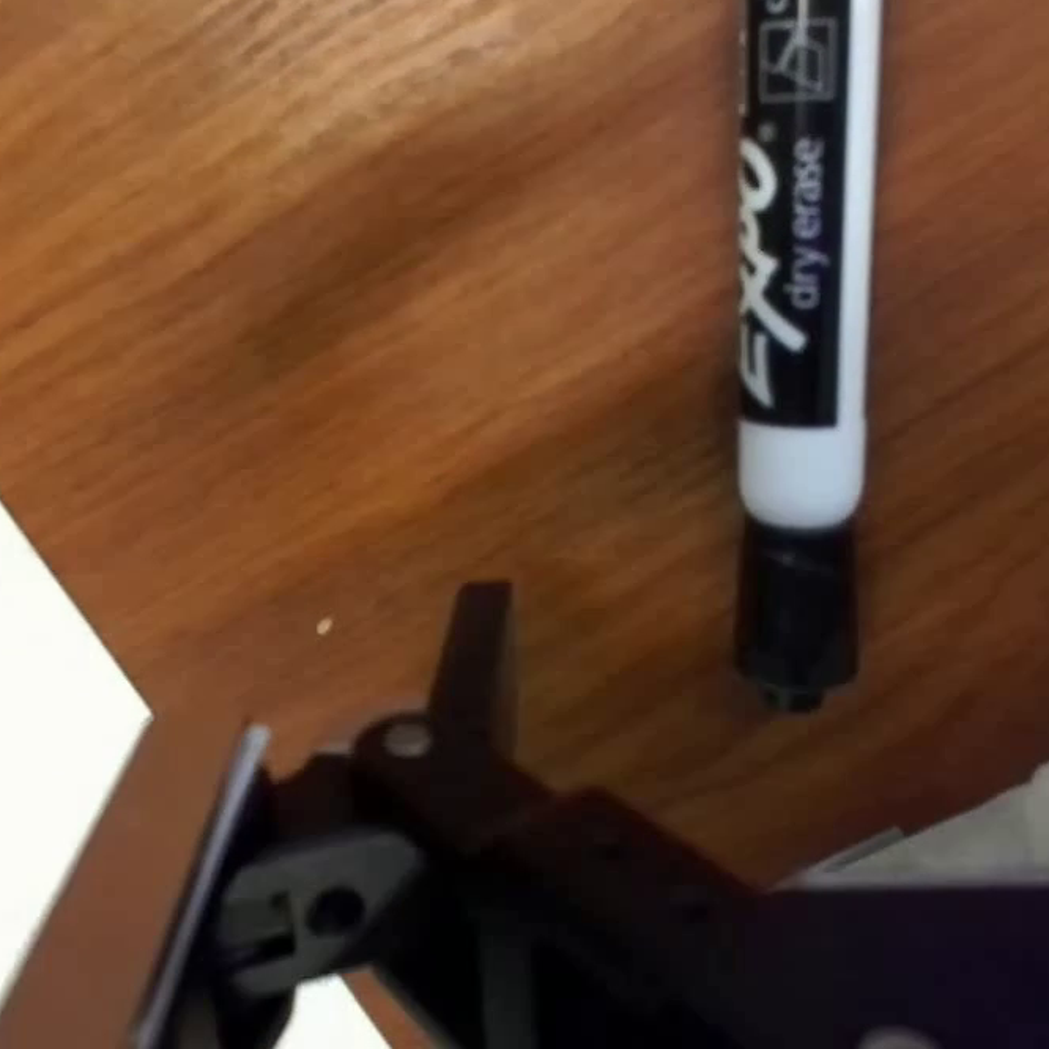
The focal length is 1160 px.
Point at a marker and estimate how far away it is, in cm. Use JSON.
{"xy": [804, 311], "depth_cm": 14.5}
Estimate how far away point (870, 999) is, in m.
0.076
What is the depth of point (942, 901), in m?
0.087
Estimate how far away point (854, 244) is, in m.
0.144
